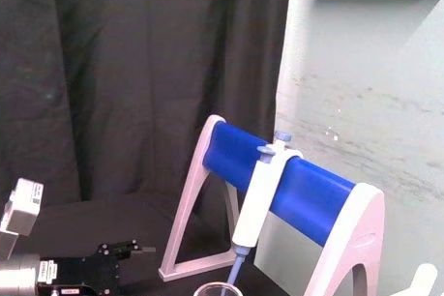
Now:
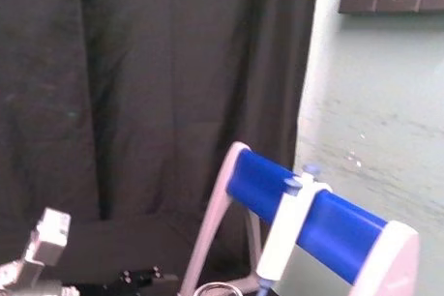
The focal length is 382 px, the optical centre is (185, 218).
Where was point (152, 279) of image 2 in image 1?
[130, 251]
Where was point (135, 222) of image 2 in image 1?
[116, 201]
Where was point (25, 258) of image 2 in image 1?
[0, 230]
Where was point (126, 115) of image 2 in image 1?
[103, 93]
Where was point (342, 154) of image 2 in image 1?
[320, 129]
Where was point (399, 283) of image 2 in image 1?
[366, 244]
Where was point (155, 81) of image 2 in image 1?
[131, 58]
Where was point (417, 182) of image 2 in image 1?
[391, 154]
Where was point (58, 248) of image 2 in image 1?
[31, 216]
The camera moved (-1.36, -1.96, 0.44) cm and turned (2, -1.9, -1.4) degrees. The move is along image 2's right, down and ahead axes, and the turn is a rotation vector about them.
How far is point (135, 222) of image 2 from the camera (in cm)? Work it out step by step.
In image 1: (116, 201)
Lens distortion: small
Corrected for the turn = (116, 201) rotated by (-2, 1.9, 1.4) degrees = (129, 213)
Shift in y = 213 - 222 = -9 px, too small to triangulate
Estimated depth ≈ 90.2 cm
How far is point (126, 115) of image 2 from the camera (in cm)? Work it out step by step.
In image 1: (103, 93)
Lens distortion: small
Corrected for the turn = (103, 93) rotated by (-2, 1.9, 1.4) degrees = (120, 107)
Shift in y = 107 - 115 = -8 px, too small to triangulate
Estimated depth ≈ 81.7 cm
